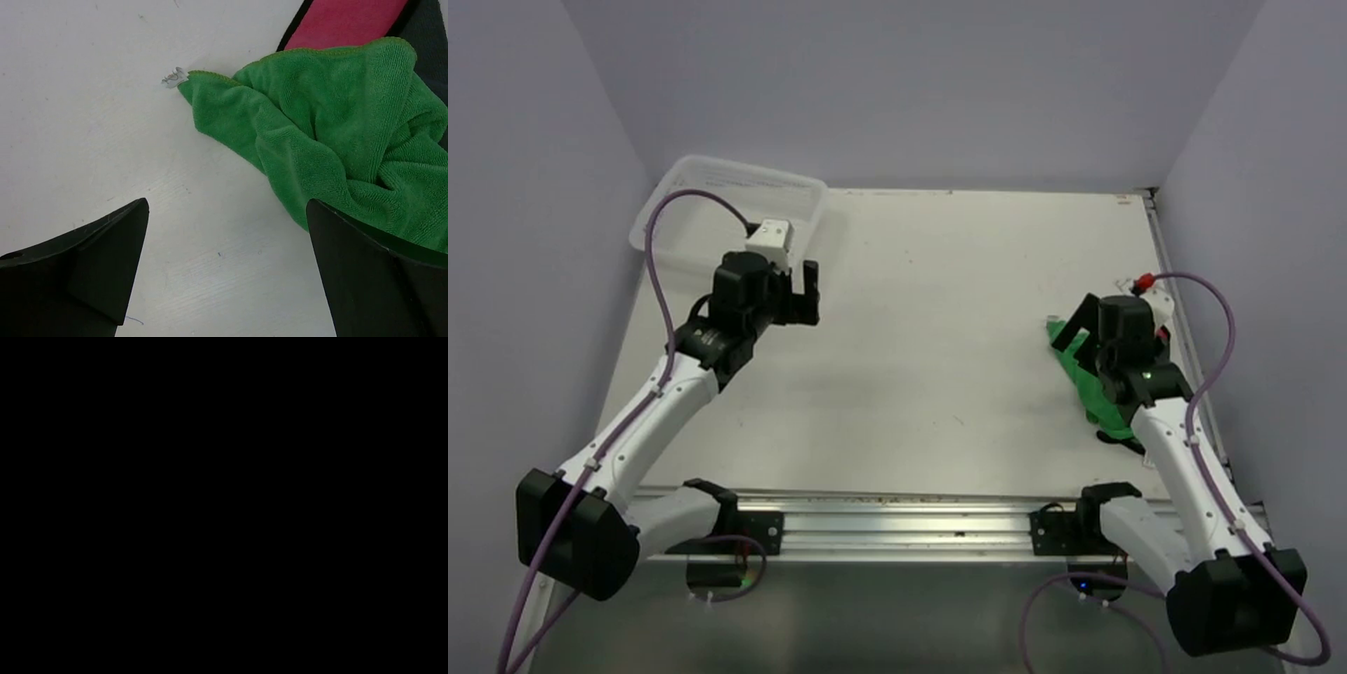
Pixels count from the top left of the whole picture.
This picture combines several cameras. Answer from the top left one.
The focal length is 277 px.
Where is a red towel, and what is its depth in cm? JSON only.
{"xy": [346, 21], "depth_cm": 24.8}
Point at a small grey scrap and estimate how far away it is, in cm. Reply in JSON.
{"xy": [173, 76], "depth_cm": 27.5}
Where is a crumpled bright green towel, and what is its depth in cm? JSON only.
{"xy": [329, 134], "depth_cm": 21.6}
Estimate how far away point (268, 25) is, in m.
0.268
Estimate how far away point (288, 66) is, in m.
0.216
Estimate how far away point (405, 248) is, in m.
0.081
